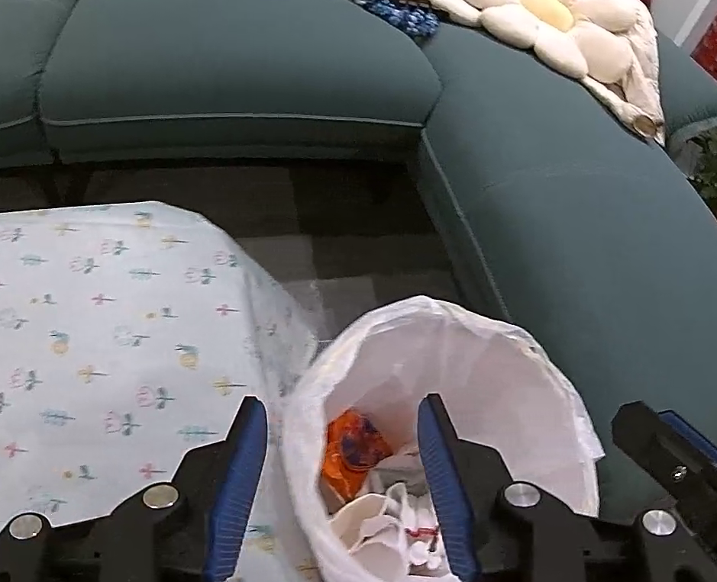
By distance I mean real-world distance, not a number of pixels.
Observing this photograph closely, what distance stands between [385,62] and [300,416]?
0.696 metres

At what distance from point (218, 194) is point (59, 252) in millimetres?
696

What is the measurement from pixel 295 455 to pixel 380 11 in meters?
0.900

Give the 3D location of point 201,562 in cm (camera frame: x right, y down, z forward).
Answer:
(-2.5, 4.5, 6.5)

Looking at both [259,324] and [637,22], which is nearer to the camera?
[259,324]

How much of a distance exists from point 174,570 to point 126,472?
9.28 inches

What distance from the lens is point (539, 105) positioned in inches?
32.11

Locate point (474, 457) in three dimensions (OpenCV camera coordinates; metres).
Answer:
(0.025, 0.035, 0.093)

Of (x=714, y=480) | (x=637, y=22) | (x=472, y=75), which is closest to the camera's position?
(x=714, y=480)

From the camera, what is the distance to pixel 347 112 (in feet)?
2.502

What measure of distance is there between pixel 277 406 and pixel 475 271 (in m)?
0.457

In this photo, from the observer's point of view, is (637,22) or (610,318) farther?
(637,22)

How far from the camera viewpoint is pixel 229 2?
719 mm

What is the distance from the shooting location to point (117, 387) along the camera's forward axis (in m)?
0.284

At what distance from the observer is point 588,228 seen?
0.639m

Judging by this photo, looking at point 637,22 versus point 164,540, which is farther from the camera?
point 637,22

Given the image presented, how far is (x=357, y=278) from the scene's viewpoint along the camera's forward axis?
98.4 centimetres

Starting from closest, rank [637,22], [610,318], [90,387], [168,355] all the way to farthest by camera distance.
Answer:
[90,387], [168,355], [610,318], [637,22]

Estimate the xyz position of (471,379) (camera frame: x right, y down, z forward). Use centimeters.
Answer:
(10.6, 8.3, 42.7)

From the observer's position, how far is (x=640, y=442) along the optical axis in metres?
0.140

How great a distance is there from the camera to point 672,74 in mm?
1018

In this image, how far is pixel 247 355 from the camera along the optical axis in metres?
0.331

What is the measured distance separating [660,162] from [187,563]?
114.1cm
